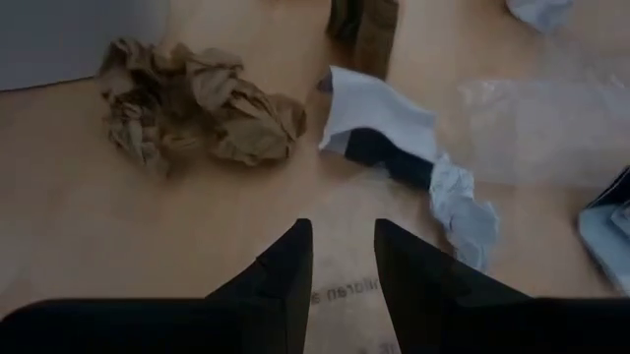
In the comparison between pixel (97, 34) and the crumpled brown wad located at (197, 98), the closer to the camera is the crumpled brown wad located at (197, 98).
